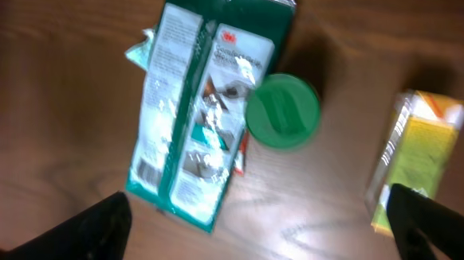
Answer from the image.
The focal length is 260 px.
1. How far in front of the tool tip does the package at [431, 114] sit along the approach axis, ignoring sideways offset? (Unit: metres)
Roughly 0.127 m.
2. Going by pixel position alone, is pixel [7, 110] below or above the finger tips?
Above.
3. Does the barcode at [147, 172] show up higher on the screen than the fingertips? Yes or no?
Yes.
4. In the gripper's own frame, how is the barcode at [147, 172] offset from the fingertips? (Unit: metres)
0.137 m left / 0.135 m down / 0.201 m forward.
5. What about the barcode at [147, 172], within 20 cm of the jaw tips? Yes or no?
No.
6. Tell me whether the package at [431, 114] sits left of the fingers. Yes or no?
No.
